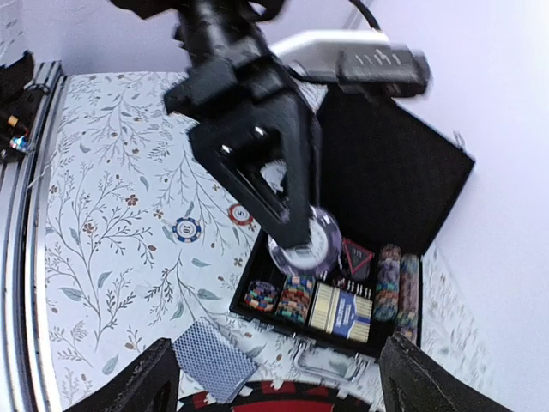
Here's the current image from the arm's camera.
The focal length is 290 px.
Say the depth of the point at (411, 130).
roughly 43.0 centimetres
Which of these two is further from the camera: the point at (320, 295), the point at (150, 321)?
the point at (320, 295)
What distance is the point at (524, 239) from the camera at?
roughly 39.2 centimetres
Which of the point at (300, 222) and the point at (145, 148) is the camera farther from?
the point at (145, 148)
